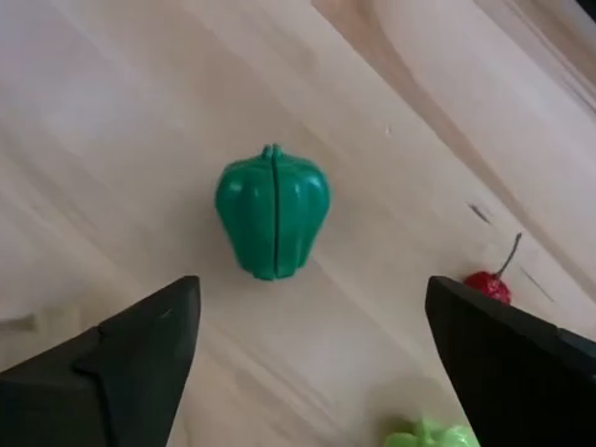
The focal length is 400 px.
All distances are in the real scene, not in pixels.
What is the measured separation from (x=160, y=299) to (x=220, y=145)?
0.124 m

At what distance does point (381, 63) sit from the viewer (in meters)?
0.200

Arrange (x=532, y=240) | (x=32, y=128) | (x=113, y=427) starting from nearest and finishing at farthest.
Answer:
(x=113, y=427), (x=32, y=128), (x=532, y=240)

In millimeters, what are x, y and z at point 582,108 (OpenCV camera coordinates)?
(146, -59, 209)

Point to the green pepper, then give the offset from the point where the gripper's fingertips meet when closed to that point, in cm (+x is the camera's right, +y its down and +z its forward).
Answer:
(272, 229), offset (-1.7, -1.8, 5.3)

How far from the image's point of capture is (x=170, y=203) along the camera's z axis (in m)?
0.198

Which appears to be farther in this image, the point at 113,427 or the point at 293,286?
the point at 293,286

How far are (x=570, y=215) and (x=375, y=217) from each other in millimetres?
103

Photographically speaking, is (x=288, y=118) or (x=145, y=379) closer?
(x=145, y=379)

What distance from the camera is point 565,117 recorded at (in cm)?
20.8

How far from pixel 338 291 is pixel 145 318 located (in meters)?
0.140

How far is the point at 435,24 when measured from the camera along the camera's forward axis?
20.1 cm

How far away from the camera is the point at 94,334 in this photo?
69 mm

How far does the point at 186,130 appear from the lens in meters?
0.196

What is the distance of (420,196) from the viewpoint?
8.12 inches

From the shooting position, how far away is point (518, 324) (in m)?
0.078

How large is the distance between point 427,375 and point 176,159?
17.1 cm

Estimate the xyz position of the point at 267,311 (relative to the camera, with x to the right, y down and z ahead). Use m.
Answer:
(-0.016, 0.045, 0.205)
